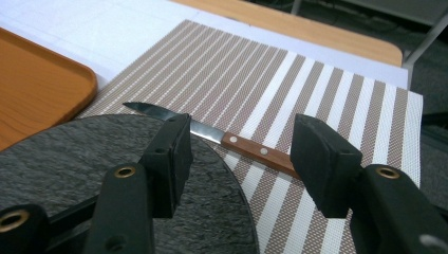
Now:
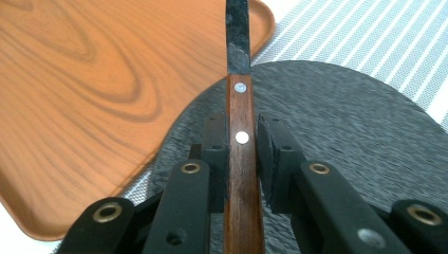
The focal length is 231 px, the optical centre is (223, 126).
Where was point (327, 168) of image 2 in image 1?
on the gripper
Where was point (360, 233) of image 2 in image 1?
on the gripper
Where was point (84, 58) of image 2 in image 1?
out of view
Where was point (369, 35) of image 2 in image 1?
[190, 84]
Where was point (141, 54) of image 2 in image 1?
out of view
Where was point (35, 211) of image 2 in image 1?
out of view
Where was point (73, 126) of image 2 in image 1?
out of view
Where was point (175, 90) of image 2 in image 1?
out of view
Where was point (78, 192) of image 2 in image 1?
out of view
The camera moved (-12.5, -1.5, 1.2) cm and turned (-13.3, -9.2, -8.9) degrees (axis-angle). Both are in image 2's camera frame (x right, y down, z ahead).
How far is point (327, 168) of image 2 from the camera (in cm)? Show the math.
Match in image 1: it moves with the camera, so can't triangulate
Estimated depth ≈ 7.2 cm
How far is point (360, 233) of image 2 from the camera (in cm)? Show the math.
Match in image 1: it moves with the camera, so can't triangulate
Estimated depth ≈ 4.9 cm
